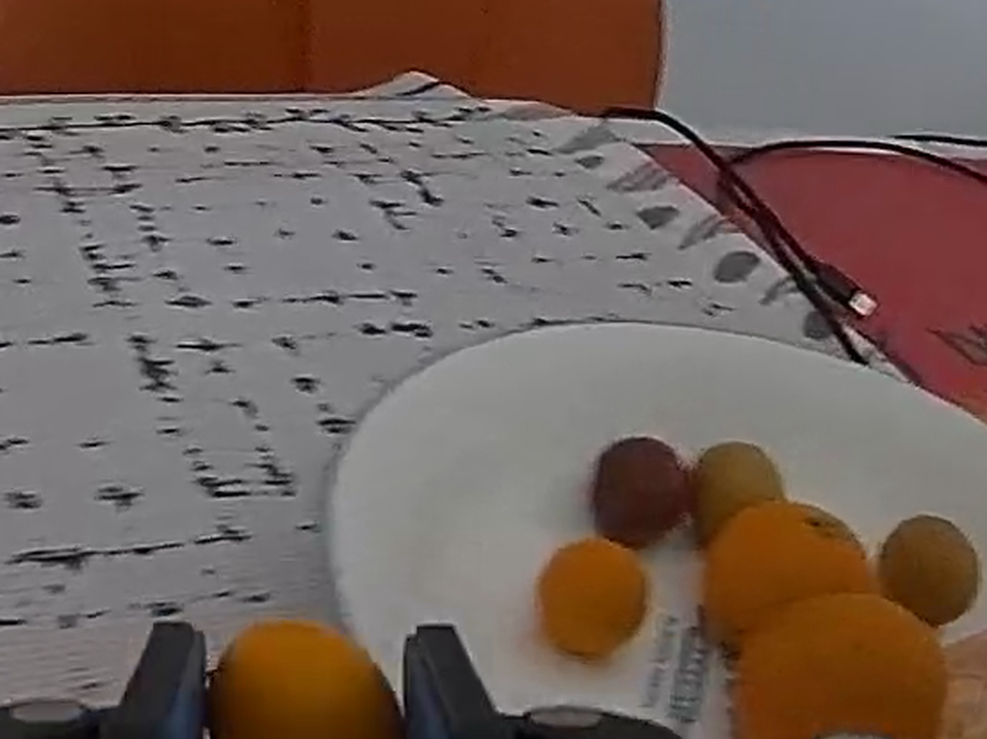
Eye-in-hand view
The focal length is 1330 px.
Pushing the small orange fruit @ [594, 600] over toward the small orange kumquat @ [305, 722]: left or right, camera view? Answer: left
To move the small orange kumquat @ [305, 722] onto the spot of the red fruit @ [636, 485] by the shortest path, which way does it go in the image, left or right? Answer: right
